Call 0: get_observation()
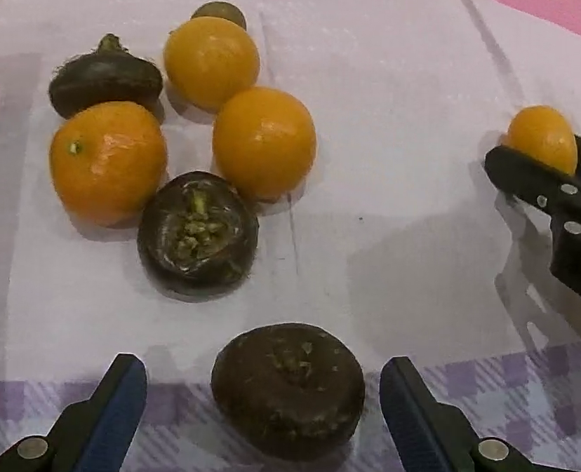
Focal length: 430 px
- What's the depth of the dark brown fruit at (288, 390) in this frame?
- The range from the camera to the dark brown fruit at (288, 390) is 10.4cm.
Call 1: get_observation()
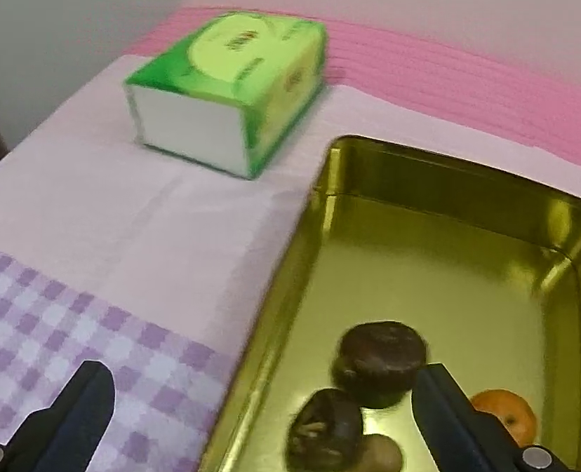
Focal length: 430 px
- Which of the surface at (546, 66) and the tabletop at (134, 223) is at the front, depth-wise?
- In this photo, of the surface at (546, 66) and the tabletop at (134, 223), the one closer to the camera is the tabletop at (134, 223).
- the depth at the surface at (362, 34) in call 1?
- Judging by eye, the surface at (362, 34) in call 1 is 42.6cm from the camera.
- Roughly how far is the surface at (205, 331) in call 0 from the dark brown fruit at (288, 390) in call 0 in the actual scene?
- Straight-line distance, the surface at (205, 331) in call 0 to the dark brown fruit at (288, 390) in call 0: 3.9cm.
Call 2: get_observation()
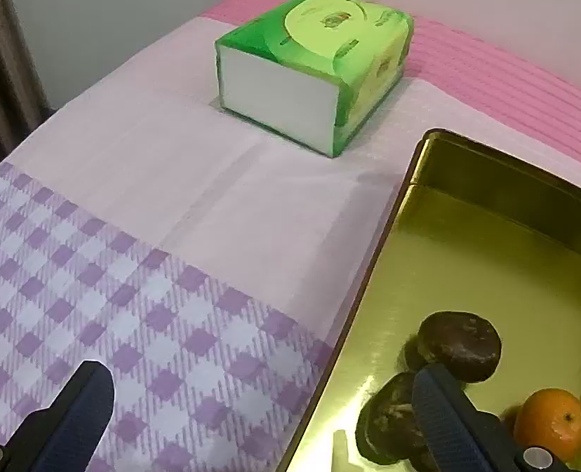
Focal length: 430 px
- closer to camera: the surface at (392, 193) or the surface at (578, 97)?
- Weighing the surface at (392, 193) against the surface at (578, 97) for camera distance, the nearer is the surface at (392, 193).
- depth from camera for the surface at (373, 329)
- The surface at (373, 329) is at a depth of 21.1cm.
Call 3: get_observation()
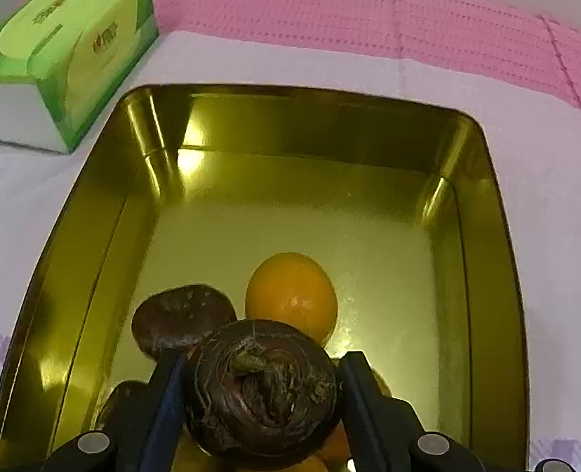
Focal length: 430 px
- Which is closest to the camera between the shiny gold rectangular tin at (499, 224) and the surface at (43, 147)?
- Looking at the shiny gold rectangular tin at (499, 224) and the surface at (43, 147), what sits nearer the lens is the shiny gold rectangular tin at (499, 224).
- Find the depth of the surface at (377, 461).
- Along the camera's viewing axis, the surface at (377, 461) is 7.4cm out.
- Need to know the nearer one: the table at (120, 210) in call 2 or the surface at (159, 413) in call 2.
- Of the table at (120, 210) in call 2 and the surface at (159, 413) in call 2, nearest the camera position is the surface at (159, 413) in call 2.
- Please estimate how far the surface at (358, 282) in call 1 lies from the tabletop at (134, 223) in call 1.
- The straight-line distance between the surface at (358, 282) in call 1 and the tabletop at (134, 223) in call 1 is 14.2cm.
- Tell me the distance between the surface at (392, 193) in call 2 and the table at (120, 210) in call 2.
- The 3D distance between the surface at (392, 193) in call 2 and the table at (120, 210) in call 2 comes to 16.9cm.
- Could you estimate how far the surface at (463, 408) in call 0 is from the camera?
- Judging by eye, the surface at (463, 408) in call 0 is 13.4cm from the camera.
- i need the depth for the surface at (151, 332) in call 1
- The camera sees the surface at (151, 332) in call 1 at a depth of 21.0cm.
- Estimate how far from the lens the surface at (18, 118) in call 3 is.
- The depth at the surface at (18, 118) in call 3 is 21.9cm.
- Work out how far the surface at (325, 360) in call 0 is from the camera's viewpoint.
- The estimated depth of the surface at (325, 360) in call 0 from the camera is 11.2cm.
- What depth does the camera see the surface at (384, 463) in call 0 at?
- Along the camera's viewing axis, the surface at (384, 463) in call 0 is 12.2cm out.
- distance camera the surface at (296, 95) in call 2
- The surface at (296, 95) in call 2 lies at roughly 26.5cm from the camera.
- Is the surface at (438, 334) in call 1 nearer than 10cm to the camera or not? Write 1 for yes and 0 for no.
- 0
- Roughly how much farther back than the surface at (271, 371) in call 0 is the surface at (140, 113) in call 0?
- Along the optical axis, the surface at (140, 113) in call 0 lies beyond the surface at (271, 371) in call 0 by 2.1cm.
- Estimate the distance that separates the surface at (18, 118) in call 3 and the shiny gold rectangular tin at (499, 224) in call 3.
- The shiny gold rectangular tin at (499, 224) in call 3 lies at a distance from the surface at (18, 118) in call 3 of about 26.5cm.
